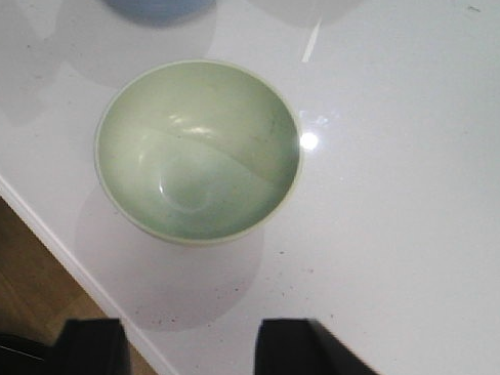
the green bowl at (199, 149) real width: 12.9 centimetres.
